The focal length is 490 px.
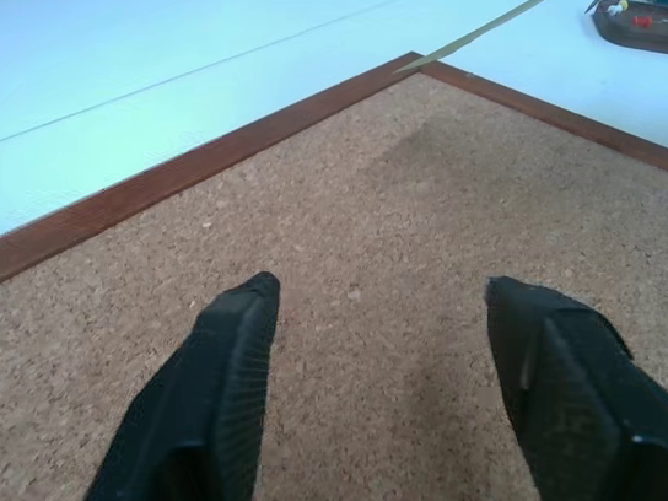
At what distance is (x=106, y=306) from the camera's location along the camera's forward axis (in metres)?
0.14

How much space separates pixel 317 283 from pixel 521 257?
2.82 inches

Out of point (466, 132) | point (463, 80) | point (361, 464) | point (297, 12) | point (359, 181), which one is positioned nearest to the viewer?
point (361, 464)

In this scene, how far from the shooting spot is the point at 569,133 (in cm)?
23.5

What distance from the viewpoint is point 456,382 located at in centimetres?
12.6

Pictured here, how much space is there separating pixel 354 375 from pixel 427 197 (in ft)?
0.28

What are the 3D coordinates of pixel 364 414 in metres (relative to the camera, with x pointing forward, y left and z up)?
(0.118, -0.007, -0.040)

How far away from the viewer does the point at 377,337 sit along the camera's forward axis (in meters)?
0.14

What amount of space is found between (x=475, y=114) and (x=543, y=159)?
0.04m

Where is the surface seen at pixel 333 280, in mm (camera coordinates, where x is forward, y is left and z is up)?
(151, 0, -9)

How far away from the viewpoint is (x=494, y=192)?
19.2cm

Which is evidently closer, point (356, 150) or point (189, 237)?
point (189, 237)

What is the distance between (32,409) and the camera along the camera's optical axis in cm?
11.2

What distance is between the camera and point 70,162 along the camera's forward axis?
0.655 feet

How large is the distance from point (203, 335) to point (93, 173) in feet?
0.47

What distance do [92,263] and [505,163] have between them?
0.544ft

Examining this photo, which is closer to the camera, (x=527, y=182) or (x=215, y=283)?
(x=215, y=283)

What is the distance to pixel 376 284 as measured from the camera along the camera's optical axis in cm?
15.1

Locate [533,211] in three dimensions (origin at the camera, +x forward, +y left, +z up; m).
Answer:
(0.185, -0.077, 0.015)

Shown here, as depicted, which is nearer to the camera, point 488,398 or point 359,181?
point 488,398

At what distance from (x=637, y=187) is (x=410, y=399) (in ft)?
0.50

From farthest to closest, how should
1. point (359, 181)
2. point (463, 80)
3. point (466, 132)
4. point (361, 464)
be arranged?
point (463, 80)
point (466, 132)
point (359, 181)
point (361, 464)

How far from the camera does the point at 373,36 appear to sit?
34.2 cm
